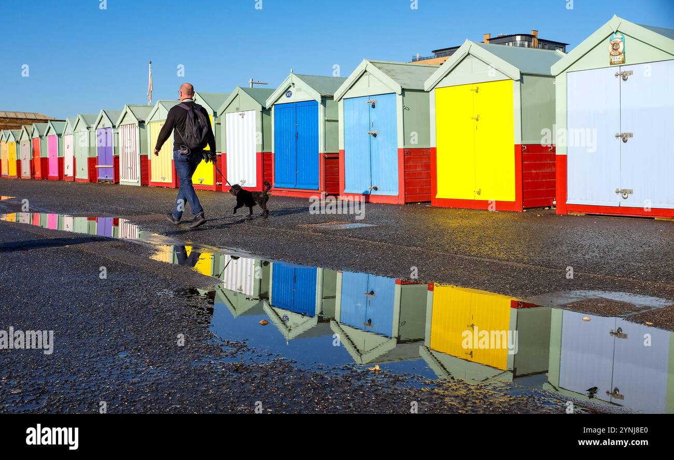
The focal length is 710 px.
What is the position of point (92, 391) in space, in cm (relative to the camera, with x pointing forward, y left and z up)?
(360, 125, -82)

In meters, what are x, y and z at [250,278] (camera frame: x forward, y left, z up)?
(7.05, 0.86, -0.49)

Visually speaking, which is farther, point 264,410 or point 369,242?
point 369,242

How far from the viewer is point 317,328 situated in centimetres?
503

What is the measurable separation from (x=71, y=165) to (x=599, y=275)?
38.9 m

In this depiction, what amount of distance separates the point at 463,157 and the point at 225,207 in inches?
216

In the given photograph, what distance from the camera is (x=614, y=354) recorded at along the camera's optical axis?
4234mm

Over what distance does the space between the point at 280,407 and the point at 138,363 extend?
1.16m

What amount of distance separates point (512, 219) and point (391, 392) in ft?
30.9

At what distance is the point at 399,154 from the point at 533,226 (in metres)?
6.31

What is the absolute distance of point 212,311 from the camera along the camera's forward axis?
5.54 metres

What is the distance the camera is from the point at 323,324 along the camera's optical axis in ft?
16.9

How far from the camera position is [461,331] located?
4.84 metres

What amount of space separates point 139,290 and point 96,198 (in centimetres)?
1614

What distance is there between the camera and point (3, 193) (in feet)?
84.5

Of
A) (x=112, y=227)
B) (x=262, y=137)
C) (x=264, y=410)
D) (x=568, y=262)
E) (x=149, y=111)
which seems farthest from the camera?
(x=149, y=111)

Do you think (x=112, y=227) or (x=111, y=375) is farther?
(x=112, y=227)

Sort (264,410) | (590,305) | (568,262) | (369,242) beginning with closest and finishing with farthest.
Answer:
(264,410) < (590,305) < (568,262) < (369,242)

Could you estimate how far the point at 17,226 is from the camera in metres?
12.4

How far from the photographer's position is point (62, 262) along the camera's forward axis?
8.09 metres

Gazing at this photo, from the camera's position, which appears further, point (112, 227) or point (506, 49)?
point (506, 49)

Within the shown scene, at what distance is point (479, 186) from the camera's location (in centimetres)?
1509

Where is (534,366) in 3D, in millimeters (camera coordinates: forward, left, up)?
(4012, -1124, -776)
